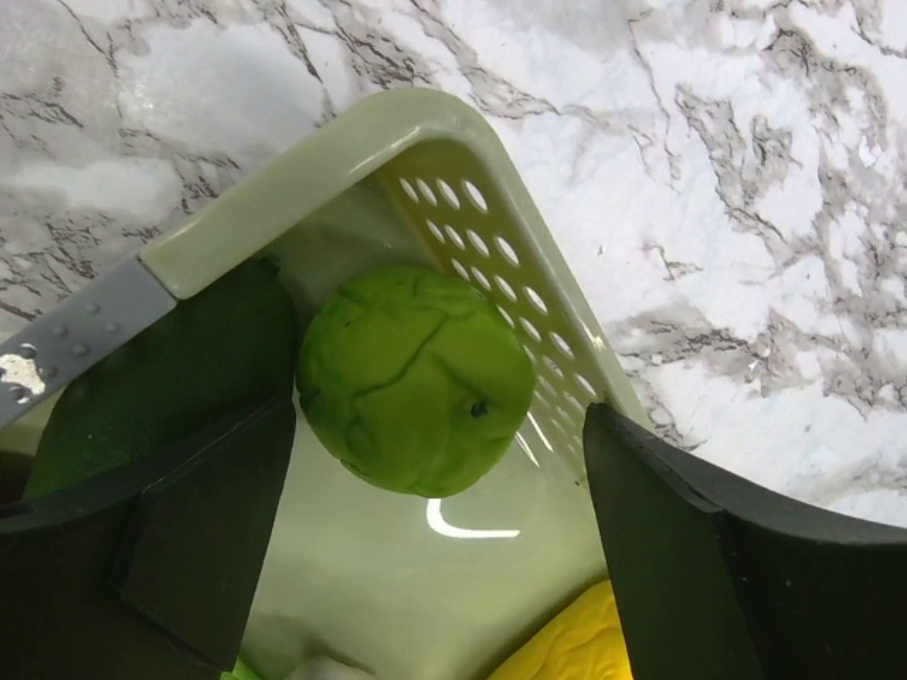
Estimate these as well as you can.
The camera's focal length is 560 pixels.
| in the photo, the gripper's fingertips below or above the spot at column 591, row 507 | above |
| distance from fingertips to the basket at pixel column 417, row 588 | 12.3 cm |
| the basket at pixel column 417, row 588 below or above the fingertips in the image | below |
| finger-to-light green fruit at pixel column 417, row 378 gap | 1.7 cm |
